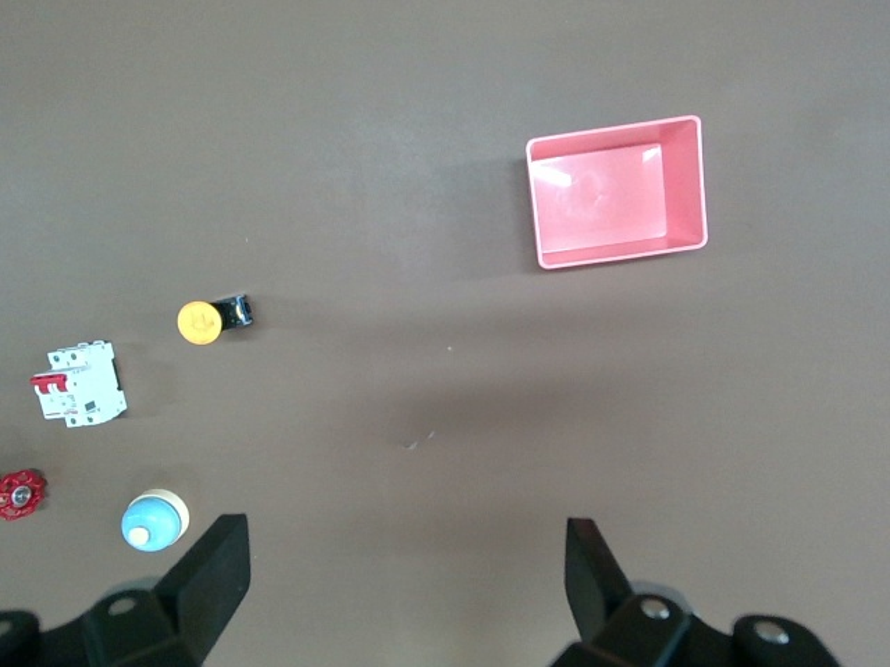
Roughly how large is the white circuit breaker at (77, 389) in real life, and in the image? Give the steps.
True size ≈ 7.5 cm
Opposite edges: (67, 348), (86, 423)
Size in the image = √((86 − 67)² + (423 − 348)²) = 77 px
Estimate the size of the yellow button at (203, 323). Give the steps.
True size ≈ 3.7 cm
Opposite edges: (178, 323), (221, 323)
Size in the image = 221 − 178 = 43 px
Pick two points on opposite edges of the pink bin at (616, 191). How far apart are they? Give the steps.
True size ≈ 14.8 cm
Opposite edges: (532, 204), (702, 181)
Size in the image = √((702 − 532)² + (204 − 181)²) = 172 px
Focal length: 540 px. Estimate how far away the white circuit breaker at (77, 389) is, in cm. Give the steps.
Distance = focal length × true size / size in the image = 540 × 7.5 / 77 = 52.6 cm
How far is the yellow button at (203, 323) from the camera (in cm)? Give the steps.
Distance = focal length × true size / size in the image = 540 × 3.7 / 43 = 46.5 cm
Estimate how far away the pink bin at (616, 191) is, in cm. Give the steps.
Distance = focal length × true size / size in the image = 540 × 14.8 / 172 = 46.5 cm
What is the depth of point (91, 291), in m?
0.547
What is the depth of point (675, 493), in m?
0.568
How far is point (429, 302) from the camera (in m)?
0.539
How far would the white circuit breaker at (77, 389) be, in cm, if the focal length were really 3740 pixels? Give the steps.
Distance = focal length × true size / size in the image = 3740 × 7.5 / 77 = 364.3 cm
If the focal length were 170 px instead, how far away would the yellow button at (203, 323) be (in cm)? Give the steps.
Distance = focal length × true size / size in the image = 170 × 3.7 / 43 = 14.6 cm
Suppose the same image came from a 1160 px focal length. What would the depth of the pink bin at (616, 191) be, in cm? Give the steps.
Distance = focal length × true size / size in the image = 1160 × 14.8 / 172 = 99.8 cm
